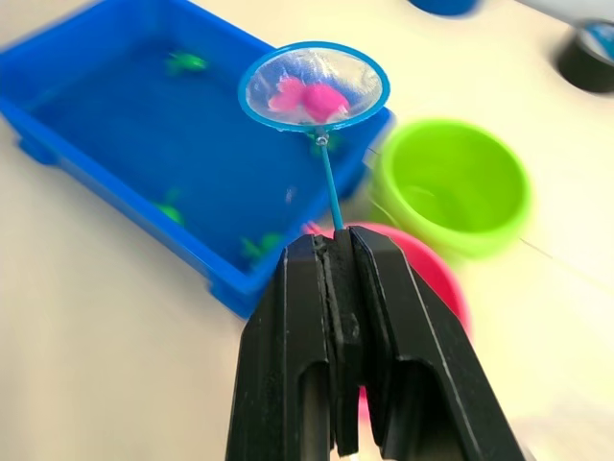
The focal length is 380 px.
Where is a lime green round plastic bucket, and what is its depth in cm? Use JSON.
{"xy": [451, 184], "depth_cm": 34.5}
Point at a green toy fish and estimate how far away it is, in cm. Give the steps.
Location: (182, 61)
Edges: (167, 64), (204, 60)
Span in the image = √((204 − 167)² + (64 − 60)²) = 37 px
Actual span ≈ 4.1 cm
Distance from the camera = focal length × actual span / span in the image = 380 × 4.1 / 37 = 42.1 cm
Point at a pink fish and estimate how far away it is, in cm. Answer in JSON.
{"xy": [322, 103], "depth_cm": 19.4}
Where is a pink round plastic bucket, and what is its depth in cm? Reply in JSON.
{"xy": [425, 261], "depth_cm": 26.1}
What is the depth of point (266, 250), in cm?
31.6
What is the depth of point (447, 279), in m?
0.252
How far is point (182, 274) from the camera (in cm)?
30.7
